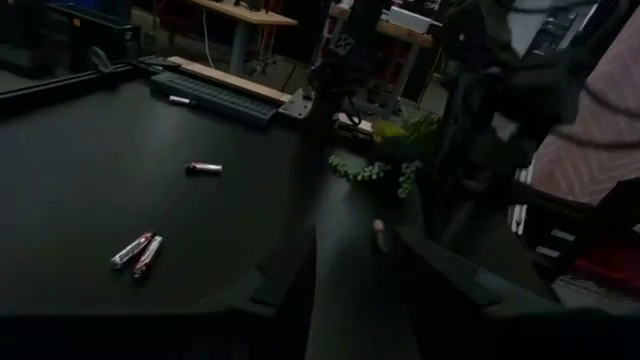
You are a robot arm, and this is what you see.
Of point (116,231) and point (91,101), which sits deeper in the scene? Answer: Point (91,101).
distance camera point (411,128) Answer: 520 millimeters.
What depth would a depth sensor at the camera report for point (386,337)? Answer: 286 millimeters.
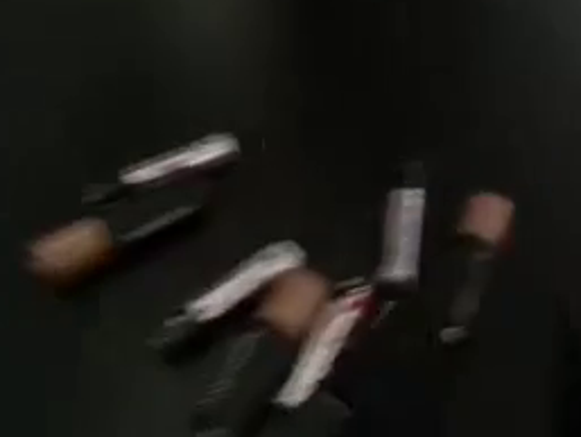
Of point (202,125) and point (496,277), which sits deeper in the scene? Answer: Point (202,125).
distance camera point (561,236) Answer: 226 millimeters.
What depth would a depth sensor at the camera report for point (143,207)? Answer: 223 millimeters.
